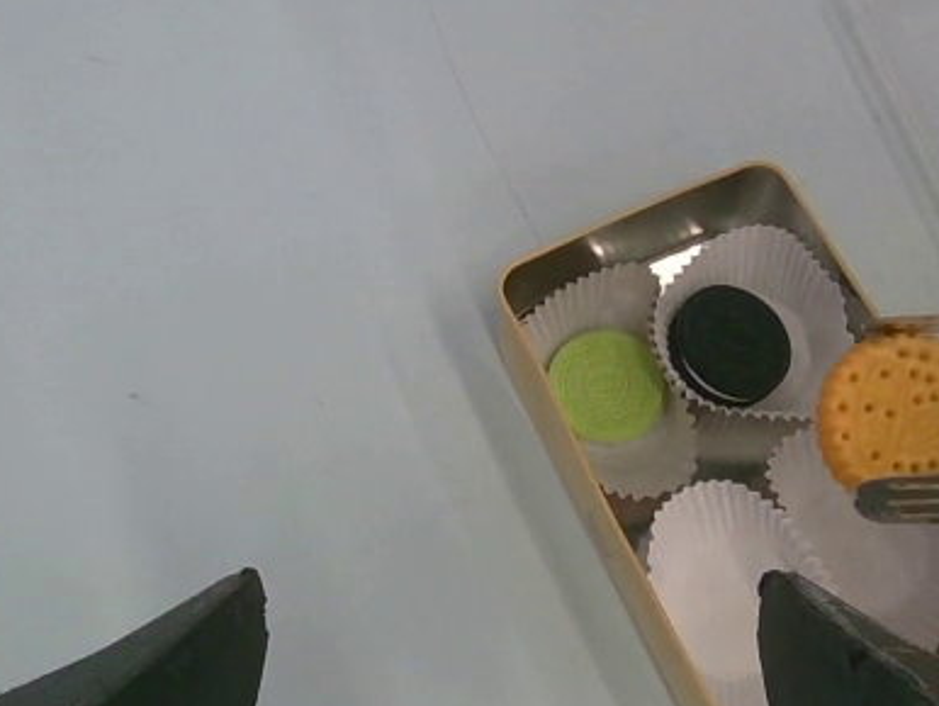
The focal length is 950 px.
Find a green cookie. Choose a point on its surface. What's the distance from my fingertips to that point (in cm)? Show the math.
Where the fingertips would meet: pixel (507, 600), depth ≈ 14.9 cm
Green cookie: pixel (604, 376), depth ≈ 35.6 cm
Forward = object depth - fingertip depth = 35.6 - 14.9 = 20.7 cm
Right of the fingertips ≈ 3.4 cm
Down from the fingertips ≈ -5.9 cm
Distance = √(forward² + right² + down²) = √(20.7² + 3.4² + (-5.9)²) = 21.8 cm
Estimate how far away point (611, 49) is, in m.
0.411
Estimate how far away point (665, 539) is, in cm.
33.0
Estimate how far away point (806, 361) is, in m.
0.351
